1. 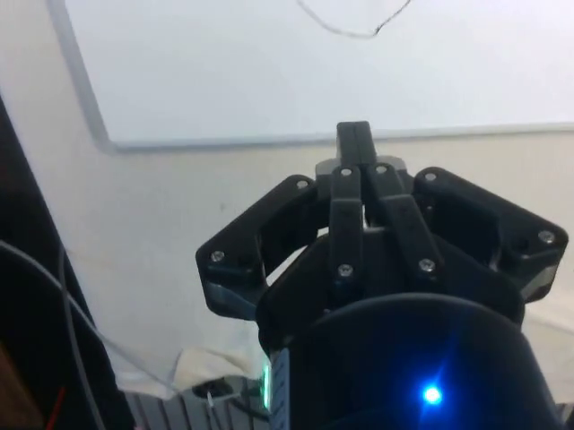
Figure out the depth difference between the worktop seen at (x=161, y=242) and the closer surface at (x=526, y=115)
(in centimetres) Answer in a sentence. The difference in camera distance, the worktop seen at (x=161, y=242) minus the surface at (x=526, y=115), is 13.8cm.
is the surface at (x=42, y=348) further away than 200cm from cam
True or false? false
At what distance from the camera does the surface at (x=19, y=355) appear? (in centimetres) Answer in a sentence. The camera is separated from the surface at (x=19, y=355) by 93.1cm.
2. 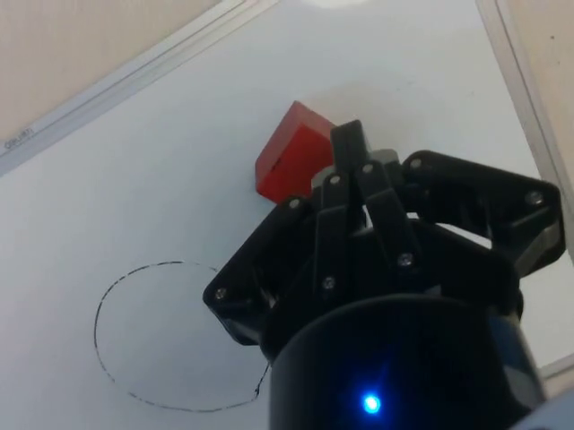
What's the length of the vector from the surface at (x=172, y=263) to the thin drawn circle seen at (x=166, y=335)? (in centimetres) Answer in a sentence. The thin drawn circle seen at (x=166, y=335) lies at a distance from the surface at (x=172, y=263) of about 6.7cm.
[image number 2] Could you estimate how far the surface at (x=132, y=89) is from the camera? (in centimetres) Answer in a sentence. The camera sees the surface at (x=132, y=89) at a depth of 33.3cm.
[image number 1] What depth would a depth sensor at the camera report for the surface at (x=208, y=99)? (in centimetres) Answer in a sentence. The surface at (x=208, y=99) sits 58.3cm from the camera.
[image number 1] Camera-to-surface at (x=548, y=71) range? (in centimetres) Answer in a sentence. Measured from the camera, the surface at (x=548, y=71) is 55.2cm away.
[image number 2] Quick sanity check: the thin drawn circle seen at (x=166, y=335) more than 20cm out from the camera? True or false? true
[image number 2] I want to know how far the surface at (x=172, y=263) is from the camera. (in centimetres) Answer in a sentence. The estimated depth of the surface at (x=172, y=263) from the camera is 38.9cm.
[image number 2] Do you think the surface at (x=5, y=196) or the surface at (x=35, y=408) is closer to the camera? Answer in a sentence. Out of the surface at (x=5, y=196) and the surface at (x=35, y=408), closest to the camera is the surface at (x=5, y=196).
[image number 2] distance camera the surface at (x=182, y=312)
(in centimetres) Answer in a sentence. The surface at (x=182, y=312) is at a depth of 41.1cm.
